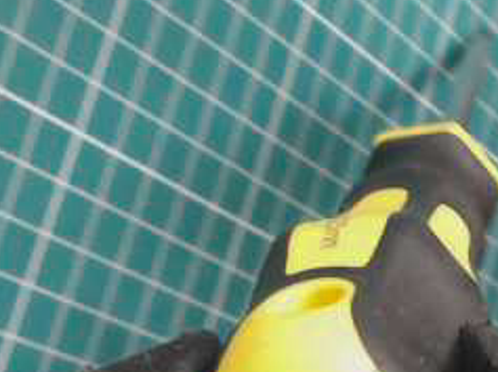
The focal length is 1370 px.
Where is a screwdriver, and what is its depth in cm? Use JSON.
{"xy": [364, 324], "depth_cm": 14.0}
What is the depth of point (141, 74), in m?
0.258
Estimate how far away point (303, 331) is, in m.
0.138
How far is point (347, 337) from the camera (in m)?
0.138
